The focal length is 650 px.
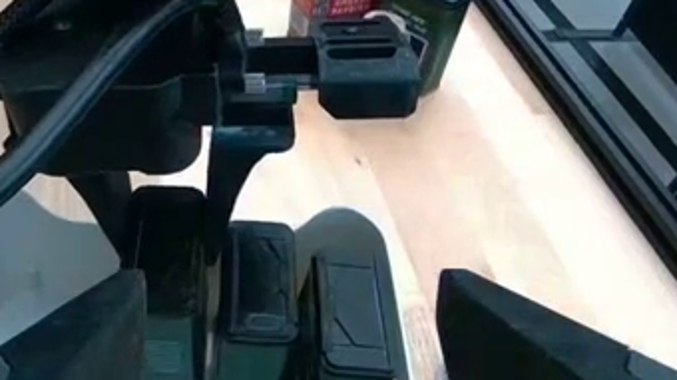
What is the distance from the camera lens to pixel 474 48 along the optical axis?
56.2cm

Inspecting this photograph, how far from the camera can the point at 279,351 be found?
0.253 meters

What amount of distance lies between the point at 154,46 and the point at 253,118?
2.42 inches

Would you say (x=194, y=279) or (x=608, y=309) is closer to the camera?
(x=194, y=279)

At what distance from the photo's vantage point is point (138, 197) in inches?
10.59

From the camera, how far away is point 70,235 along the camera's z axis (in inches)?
12.52

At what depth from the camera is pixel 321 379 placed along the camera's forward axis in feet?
0.804

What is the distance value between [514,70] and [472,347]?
0.484 meters

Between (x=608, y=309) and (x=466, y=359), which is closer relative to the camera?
(x=466, y=359)

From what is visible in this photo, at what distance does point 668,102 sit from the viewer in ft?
6.856

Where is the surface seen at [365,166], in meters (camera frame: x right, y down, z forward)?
(0.016, -0.016, 0.441)

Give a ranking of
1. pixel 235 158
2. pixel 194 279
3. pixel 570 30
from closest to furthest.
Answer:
pixel 235 158 → pixel 194 279 → pixel 570 30

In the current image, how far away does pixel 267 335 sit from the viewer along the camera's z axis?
0.810 feet

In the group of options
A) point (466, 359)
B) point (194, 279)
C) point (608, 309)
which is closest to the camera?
point (466, 359)

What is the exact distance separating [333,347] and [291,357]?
2.5 cm

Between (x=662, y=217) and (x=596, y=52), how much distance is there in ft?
6.395

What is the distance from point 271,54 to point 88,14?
0.068 m

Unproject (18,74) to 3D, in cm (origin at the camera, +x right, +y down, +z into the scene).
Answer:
(-8.2, -3.0, 15.4)

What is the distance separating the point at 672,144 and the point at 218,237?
6.398ft

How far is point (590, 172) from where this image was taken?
1.567 ft

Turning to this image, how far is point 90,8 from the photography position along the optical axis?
0.172 m

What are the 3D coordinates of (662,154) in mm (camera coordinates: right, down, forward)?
(861, -98, 1910)

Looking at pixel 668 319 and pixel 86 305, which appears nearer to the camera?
pixel 86 305
